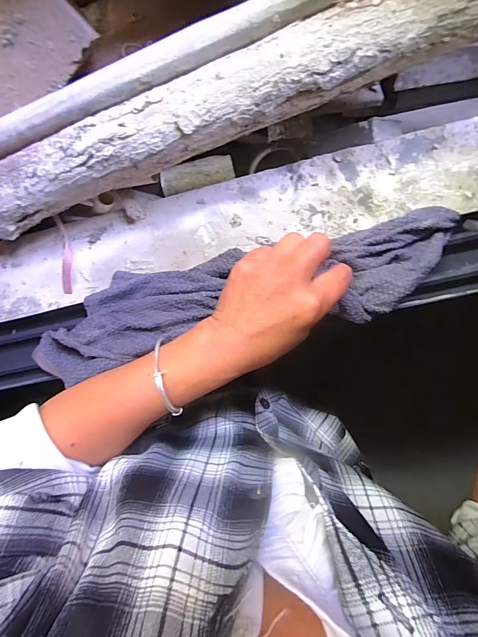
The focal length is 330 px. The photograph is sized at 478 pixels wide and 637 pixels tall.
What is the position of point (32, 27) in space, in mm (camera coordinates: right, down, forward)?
(-193, -271, 312)

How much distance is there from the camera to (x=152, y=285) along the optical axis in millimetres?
324

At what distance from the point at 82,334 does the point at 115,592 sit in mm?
225

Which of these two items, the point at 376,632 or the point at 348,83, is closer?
the point at 376,632

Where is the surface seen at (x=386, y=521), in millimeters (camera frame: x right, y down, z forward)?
(110, 151, 249)

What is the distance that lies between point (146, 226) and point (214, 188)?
8.9 cm

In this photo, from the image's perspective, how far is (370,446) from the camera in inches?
26.30

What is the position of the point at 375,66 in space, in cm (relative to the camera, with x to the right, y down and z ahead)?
(11.0, -20.4, 27.0)

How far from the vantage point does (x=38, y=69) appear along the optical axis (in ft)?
1.10

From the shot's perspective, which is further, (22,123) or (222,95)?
(22,123)

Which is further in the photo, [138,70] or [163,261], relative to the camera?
[163,261]

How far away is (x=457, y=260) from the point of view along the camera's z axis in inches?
12.80

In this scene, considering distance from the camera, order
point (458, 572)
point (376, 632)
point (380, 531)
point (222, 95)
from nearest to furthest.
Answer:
1. point (376, 632)
2. point (458, 572)
3. point (380, 531)
4. point (222, 95)

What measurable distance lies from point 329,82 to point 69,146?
0.761 ft

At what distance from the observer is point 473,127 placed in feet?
1.12

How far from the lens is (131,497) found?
22.9cm

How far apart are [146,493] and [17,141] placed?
33.4cm

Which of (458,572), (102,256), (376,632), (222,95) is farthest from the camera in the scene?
(102,256)

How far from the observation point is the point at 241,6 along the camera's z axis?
27.1cm

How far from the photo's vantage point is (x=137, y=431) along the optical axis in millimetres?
305

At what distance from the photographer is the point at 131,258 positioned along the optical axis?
379 mm

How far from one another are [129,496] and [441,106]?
666 millimetres

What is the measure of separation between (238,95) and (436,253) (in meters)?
0.22
